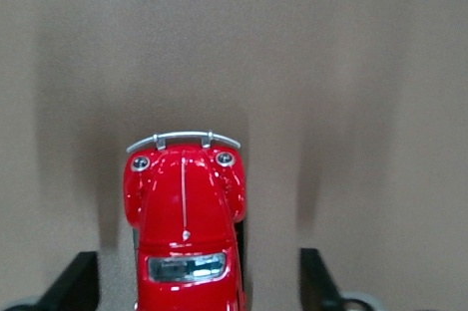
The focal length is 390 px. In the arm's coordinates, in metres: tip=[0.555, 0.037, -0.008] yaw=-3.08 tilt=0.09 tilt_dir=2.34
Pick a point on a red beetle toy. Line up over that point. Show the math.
Red beetle toy: pixel (187, 255)
Going straight down, the gripper lands at: (200, 262)
Error right in the picture ≈ -0.004 m
Error up in the picture ≈ 0.022 m
Picture right, in the arm's axes = (cos(yaw), sin(yaw)) = (cos(-3.08), sin(-3.08)) = (-0.998, -0.062)
Picture up, in the arm's axes = (-sin(yaw), cos(yaw)) = (0.062, -0.998)
Move = error right × picture right + error up × picture up = -0.004 × (-0.998, -0.062) + 0.022 × (0.062, -0.998) = (0.005, -0.022) m
Goal = tip + move = (0.555, 0.037) + (0.005, -0.022) = (0.560, 0.015) m
Length of the move = √(0.005² + (-0.022)²) = 0.023 m
Already lined up (within 0.02 m)? 0.023 ≥ 0.02, so no
